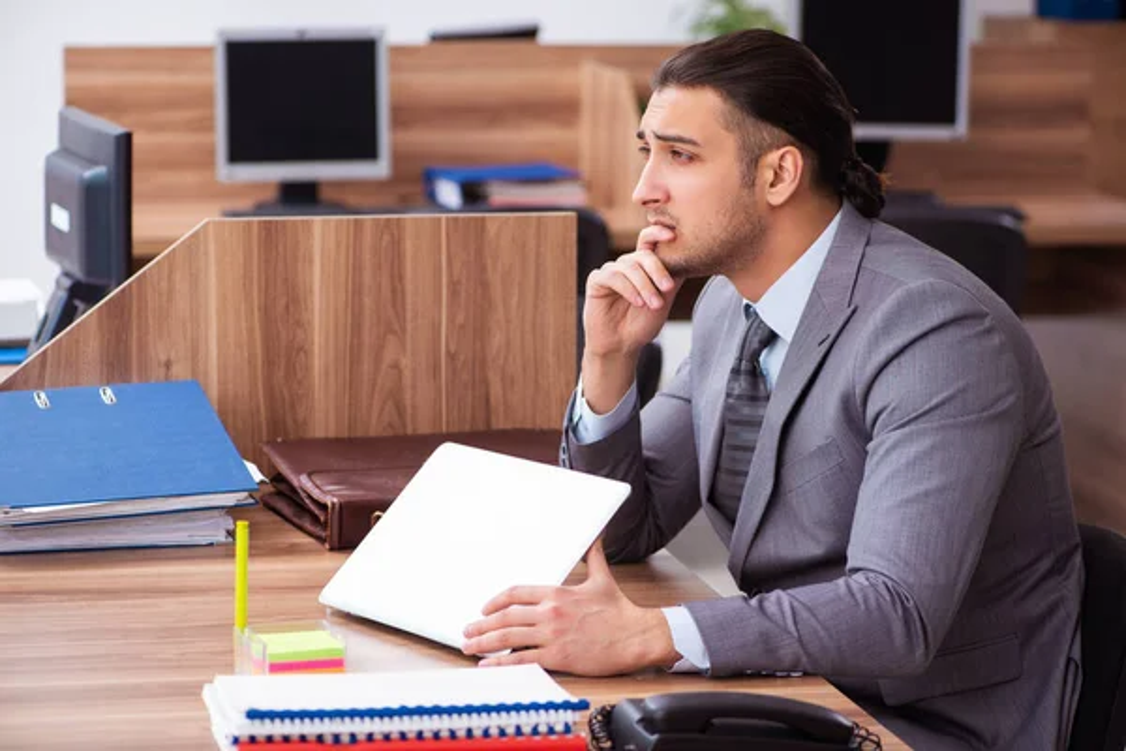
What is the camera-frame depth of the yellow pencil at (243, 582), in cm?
268.9
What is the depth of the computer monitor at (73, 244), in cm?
374.6
